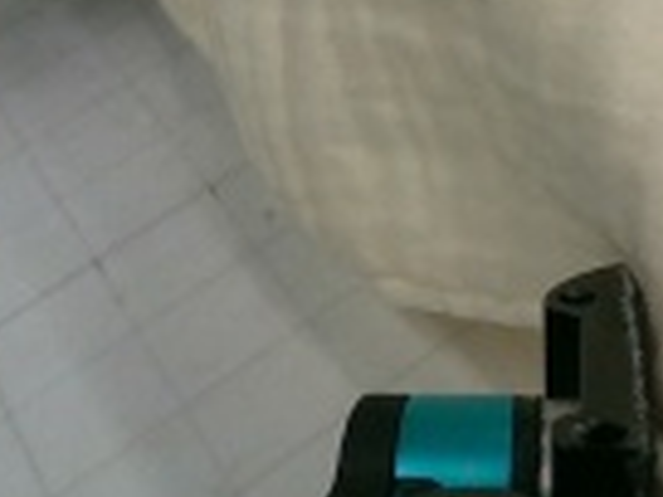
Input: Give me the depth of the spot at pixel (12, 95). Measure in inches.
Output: It's 9.4 inches away.
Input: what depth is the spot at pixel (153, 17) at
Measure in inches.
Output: Somewhere near 9.4 inches.
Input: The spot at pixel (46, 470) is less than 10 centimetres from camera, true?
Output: No
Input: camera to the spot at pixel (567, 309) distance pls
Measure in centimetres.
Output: It's roughly 9.2 centimetres from the lens.
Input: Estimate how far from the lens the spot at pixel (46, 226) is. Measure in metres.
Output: Maybe 0.210 metres.
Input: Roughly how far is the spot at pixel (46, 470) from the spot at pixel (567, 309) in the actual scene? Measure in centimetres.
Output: Just about 10.9 centimetres.
